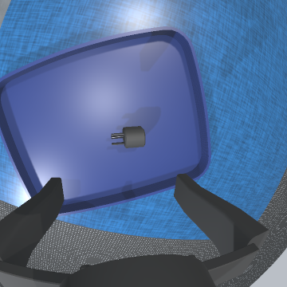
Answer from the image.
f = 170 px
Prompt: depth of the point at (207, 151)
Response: Approximately 26.1 centimeters.

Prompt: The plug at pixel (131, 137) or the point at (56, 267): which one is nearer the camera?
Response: The plug at pixel (131, 137).

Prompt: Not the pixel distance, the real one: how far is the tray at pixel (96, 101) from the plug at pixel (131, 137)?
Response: Approximately 7.0 centimeters.

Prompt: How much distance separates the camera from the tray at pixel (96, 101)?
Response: Approximately 22.2 centimeters.

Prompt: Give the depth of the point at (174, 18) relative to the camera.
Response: Approximately 21.4 centimeters.

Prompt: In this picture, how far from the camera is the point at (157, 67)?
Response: Approximately 22.8 centimeters.

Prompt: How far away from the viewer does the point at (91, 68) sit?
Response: Approximately 20.7 centimeters.

